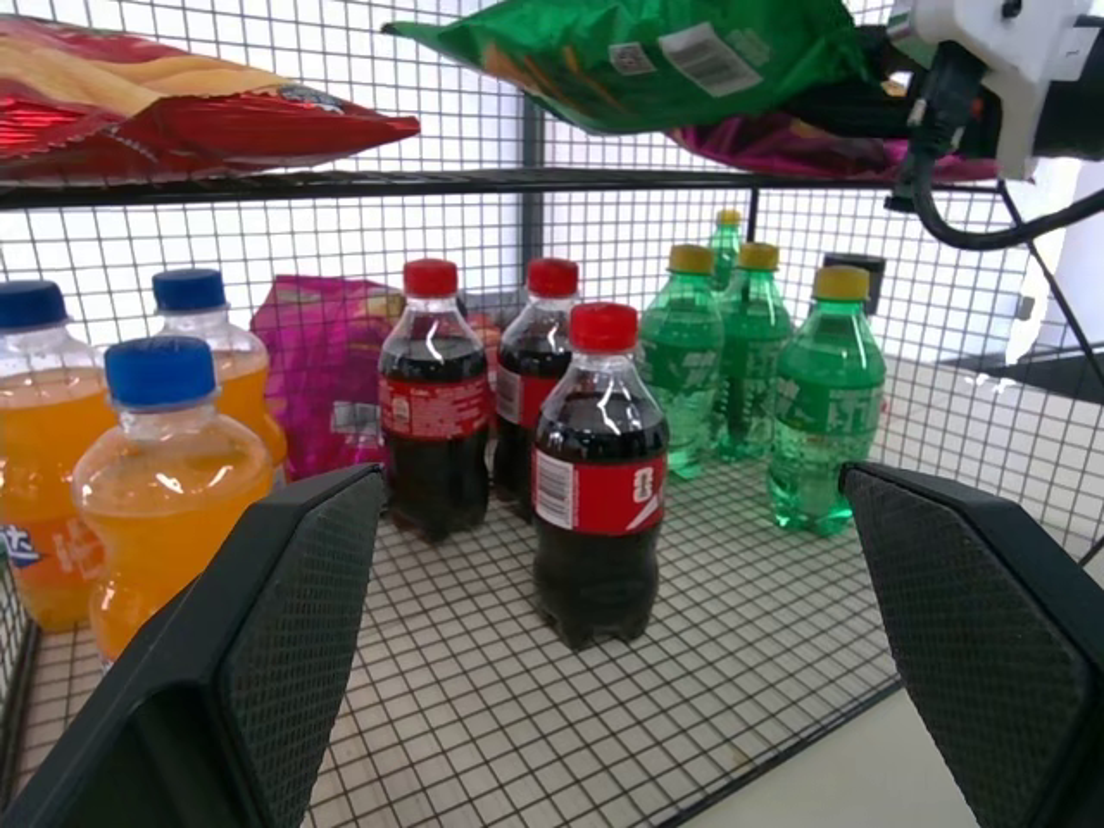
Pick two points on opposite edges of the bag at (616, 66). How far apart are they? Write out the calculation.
Physical size: about 15.7 cm
Opposite edges: (470, 66), (865, 66)
Apparent size = 865 - 470 = 395 px
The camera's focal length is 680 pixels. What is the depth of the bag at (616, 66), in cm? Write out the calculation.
Distance from the camera = focal length * physical size / apparent size = 680 * 15.7 / 395 = 27.0 cm
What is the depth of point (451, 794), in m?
0.237
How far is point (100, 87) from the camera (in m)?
0.157
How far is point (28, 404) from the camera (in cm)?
27.2
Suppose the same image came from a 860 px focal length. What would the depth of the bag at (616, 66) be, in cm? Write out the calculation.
Distance from the camera = focal length * physical size / apparent size = 860 * 15.7 / 395 = 34.2 cm
